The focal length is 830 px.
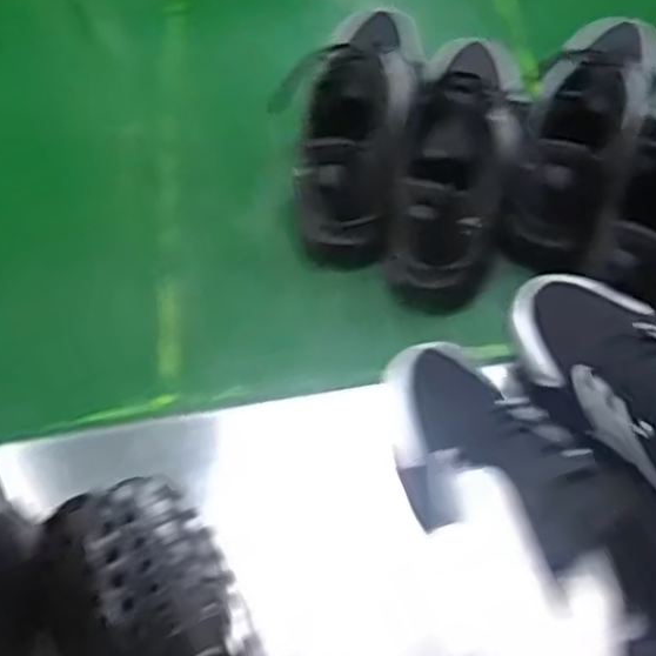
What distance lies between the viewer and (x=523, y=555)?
0.399m

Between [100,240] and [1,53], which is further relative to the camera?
[1,53]

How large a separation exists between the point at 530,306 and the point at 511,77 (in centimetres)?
26.6

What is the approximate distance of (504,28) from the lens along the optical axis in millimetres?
862

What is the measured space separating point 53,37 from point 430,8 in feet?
1.375

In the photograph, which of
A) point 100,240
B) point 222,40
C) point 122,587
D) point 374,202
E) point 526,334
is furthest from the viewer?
point 222,40

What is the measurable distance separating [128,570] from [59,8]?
2.366 ft

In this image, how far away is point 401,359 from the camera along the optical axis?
53.5cm

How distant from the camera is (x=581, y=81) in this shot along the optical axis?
2.068ft

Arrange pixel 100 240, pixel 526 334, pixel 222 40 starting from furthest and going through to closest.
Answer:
pixel 222 40
pixel 100 240
pixel 526 334

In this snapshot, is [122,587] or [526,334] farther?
[526,334]

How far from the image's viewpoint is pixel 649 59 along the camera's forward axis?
69.7cm

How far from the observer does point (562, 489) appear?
1.401ft

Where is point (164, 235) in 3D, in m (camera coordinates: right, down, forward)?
(-0.136, -0.077, 0.698)

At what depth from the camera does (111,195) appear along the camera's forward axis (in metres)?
0.720

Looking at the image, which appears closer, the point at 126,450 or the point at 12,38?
the point at 126,450

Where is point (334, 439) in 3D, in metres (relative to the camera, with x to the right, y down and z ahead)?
(0.005, 0.074, 0.560)

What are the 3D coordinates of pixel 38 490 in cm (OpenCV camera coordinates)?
(-18.3, 10.3, 54.2)

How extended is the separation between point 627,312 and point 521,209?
0.139 meters

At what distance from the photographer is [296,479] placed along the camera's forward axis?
56.1cm

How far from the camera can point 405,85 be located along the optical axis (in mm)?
690

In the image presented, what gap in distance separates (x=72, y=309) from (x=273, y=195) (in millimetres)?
191

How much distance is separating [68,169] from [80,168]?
10 mm
